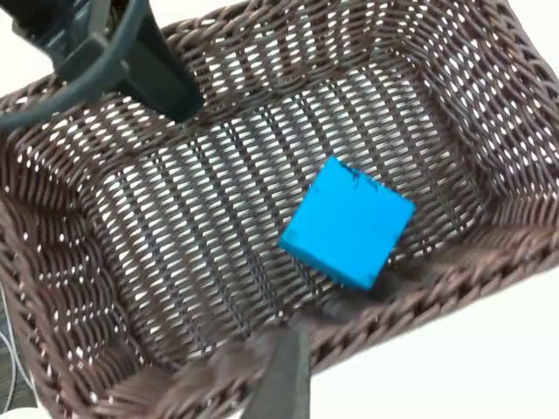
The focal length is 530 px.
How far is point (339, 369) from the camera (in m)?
0.42
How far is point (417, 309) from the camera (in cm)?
25.6
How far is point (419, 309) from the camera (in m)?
0.26
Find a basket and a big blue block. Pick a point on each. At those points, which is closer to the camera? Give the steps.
Basket: pixel (154, 290), depth ≈ 36.7 cm
Big blue block: pixel (344, 230), depth ≈ 27.3 cm
Compare the depths: 27.3 < 36.7
Answer: big blue block
